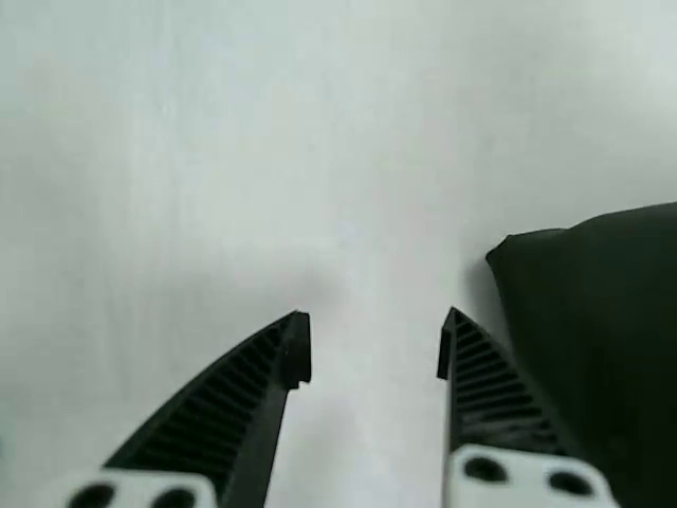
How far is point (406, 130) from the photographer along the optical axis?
7.45 inches

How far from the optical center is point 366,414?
0.582 feet

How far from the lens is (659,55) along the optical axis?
194 mm

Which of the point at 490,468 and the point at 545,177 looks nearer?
the point at 490,468

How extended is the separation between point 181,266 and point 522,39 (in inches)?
6.38

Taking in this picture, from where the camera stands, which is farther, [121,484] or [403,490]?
[403,490]

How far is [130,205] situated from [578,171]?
175mm

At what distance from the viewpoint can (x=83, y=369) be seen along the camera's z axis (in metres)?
0.184

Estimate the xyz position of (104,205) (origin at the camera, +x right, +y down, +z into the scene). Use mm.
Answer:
(-87, -16, 189)

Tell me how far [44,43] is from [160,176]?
0.075 metres

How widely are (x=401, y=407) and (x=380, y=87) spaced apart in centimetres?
12.4

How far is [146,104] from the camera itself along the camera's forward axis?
192 mm

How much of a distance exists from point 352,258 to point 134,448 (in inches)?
4.44

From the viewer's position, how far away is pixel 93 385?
0.601 feet

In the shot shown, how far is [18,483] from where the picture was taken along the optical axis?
7.09 inches

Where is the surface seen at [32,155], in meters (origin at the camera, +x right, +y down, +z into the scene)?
(-0.118, -0.037, 0.193)

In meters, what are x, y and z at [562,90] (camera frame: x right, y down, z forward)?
(0.093, -0.062, 0.191)

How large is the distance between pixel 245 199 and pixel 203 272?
3.2 centimetres

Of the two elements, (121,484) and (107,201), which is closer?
(121,484)

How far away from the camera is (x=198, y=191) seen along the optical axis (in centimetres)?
18.8

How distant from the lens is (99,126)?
192 millimetres
